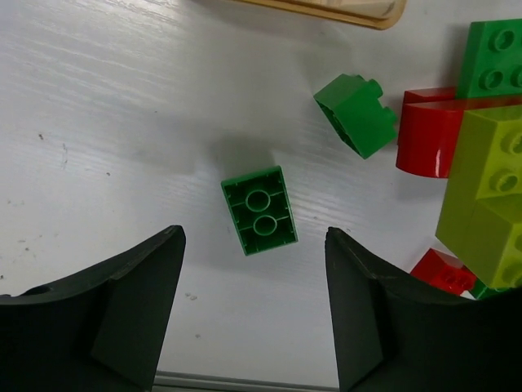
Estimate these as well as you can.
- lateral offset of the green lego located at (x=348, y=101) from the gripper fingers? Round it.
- That's 4 centimeters to the right.
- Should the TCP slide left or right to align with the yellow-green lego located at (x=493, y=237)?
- right
